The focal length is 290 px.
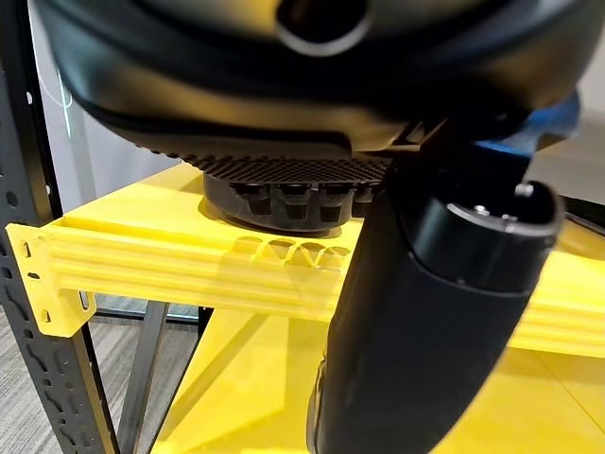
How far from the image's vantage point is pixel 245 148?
6.6cm

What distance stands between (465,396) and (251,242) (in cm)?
17.1

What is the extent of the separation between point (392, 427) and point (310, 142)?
84 millimetres

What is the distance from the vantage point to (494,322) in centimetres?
6.7

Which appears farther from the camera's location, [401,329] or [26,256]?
[26,256]

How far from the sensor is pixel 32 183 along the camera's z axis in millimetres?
199

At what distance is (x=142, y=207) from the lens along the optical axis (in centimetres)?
23.9

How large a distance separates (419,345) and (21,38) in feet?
0.944

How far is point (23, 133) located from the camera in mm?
193

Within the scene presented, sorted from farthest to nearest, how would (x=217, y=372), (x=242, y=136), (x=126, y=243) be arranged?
(x=217, y=372) → (x=126, y=243) → (x=242, y=136)

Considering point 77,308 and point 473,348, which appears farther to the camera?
point 77,308

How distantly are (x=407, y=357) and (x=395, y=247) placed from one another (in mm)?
31

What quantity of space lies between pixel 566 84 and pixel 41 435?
0.959 m

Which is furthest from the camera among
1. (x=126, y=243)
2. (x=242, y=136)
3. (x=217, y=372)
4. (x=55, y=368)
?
(x=217, y=372)

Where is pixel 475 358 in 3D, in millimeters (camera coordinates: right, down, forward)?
(40, 30, 72)

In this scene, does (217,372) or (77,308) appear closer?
(77,308)

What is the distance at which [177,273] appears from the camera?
220 millimetres

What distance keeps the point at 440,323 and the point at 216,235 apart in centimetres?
18.2

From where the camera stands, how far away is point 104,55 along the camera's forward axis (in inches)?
1.78

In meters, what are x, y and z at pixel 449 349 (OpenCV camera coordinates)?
(0.034, 0.027, 0.071)

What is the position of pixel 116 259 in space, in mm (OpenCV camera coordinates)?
(-149, 15, 216)

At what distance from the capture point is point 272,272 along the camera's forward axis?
8.57 inches

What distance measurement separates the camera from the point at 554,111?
0.181 feet
